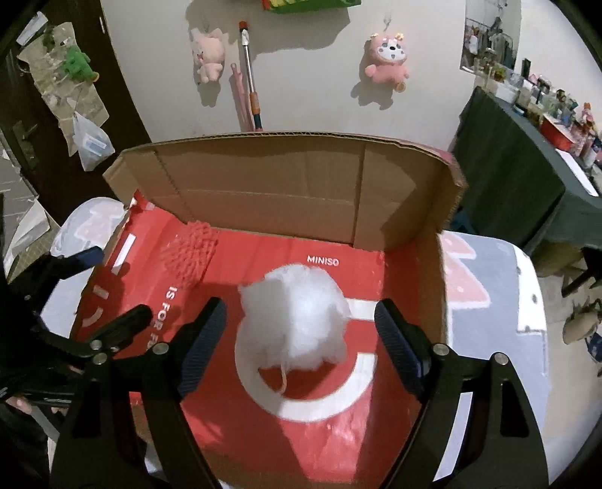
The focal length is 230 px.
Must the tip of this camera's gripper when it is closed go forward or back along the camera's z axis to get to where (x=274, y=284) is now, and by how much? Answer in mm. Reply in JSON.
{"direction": "forward", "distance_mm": 46}

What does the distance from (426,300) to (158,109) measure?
1.543 m

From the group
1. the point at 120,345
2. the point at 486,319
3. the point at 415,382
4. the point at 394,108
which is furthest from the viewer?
the point at 394,108

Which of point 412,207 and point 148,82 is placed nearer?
point 412,207

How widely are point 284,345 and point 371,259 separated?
5.59 inches

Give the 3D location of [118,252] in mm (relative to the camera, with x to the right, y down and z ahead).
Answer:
(-234, 17, 236)

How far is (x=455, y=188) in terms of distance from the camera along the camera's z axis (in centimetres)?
13.6

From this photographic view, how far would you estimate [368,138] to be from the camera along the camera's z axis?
152 millimetres

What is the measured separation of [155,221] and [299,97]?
36.43 inches

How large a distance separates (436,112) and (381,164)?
1.002m

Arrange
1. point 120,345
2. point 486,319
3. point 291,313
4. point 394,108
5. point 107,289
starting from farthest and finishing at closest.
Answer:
point 394,108
point 107,289
point 486,319
point 291,313
point 120,345

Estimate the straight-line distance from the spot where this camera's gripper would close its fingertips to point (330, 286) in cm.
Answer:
6.0

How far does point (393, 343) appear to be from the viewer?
0.088 meters

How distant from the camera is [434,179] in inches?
6.30

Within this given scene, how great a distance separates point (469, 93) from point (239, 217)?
1.107 metres

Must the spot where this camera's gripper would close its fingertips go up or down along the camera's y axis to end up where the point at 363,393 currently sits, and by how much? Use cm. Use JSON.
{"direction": "down", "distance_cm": 10.3}

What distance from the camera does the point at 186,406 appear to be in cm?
16.9

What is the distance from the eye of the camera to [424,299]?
6.99 inches

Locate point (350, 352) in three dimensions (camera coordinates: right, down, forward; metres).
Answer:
(0.048, 0.106, 0.197)

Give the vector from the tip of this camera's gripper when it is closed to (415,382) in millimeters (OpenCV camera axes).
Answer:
(41, 15, -64)

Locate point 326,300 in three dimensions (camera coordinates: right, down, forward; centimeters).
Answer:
(2.1, 4.7, 17.4)

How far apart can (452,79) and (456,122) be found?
8.72 inches

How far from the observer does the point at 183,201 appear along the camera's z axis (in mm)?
264

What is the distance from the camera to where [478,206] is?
742mm

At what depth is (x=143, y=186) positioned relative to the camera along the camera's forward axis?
25.5cm

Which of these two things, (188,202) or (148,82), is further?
(148,82)

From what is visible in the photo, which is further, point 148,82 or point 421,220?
point 148,82
